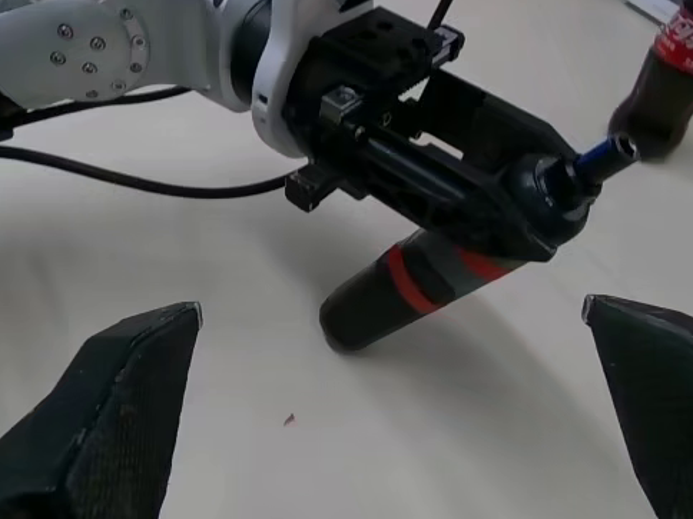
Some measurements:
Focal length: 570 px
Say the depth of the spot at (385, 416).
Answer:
about 27.2 centimetres
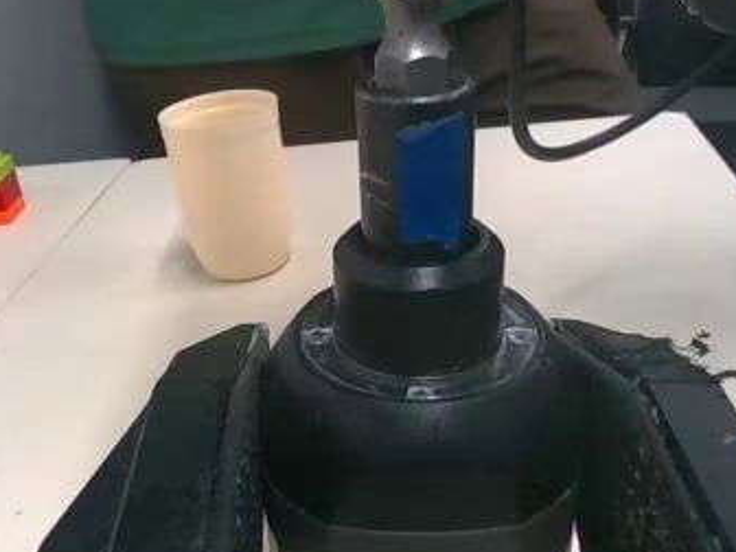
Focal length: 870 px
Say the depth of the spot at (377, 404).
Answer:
about 7.5 centimetres
